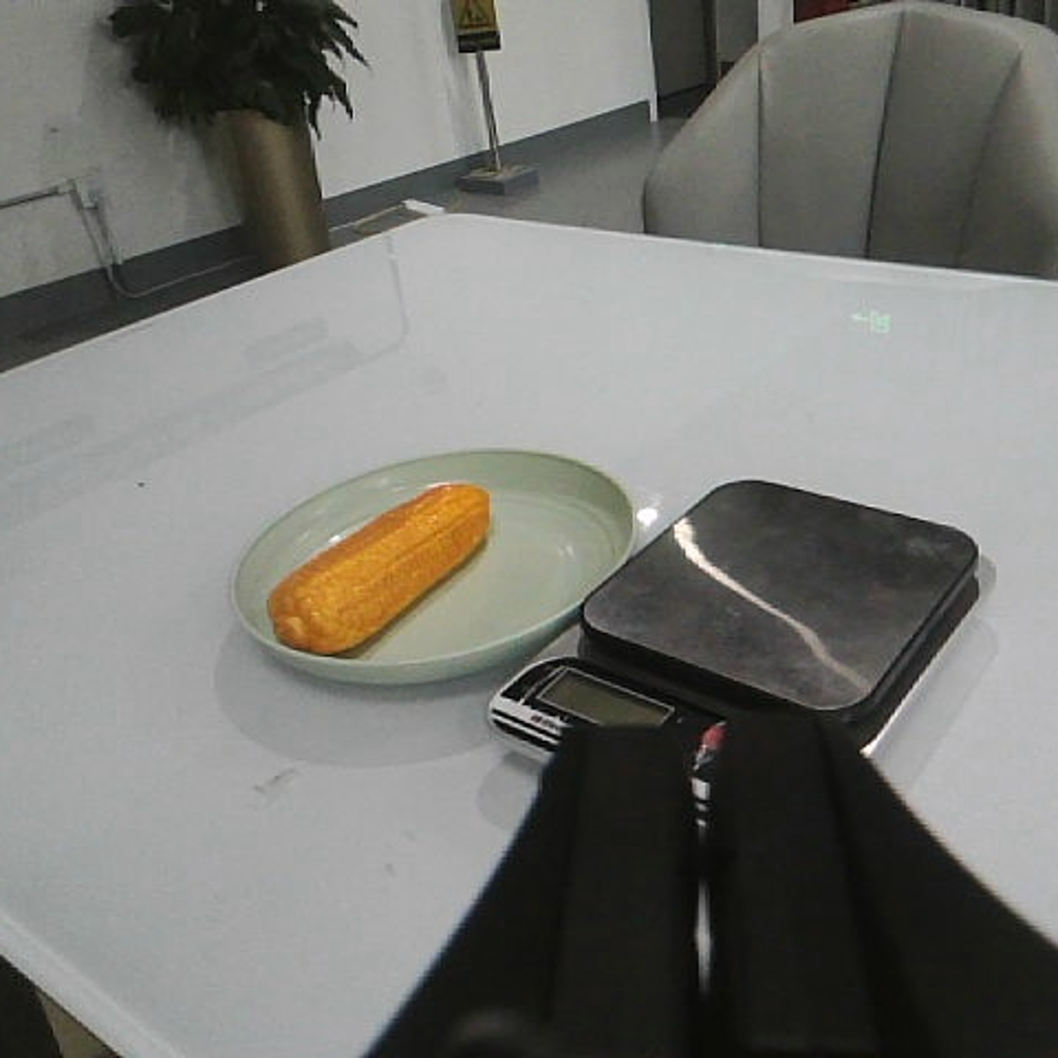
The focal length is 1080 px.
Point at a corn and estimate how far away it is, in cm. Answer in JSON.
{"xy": [355, 585], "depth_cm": 49.2}
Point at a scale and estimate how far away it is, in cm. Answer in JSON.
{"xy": [781, 596], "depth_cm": 45.8}
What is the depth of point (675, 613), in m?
0.454
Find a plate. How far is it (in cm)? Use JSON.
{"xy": [560, 516], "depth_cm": 58.8}
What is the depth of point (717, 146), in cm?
122.9
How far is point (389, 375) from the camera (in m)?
0.817
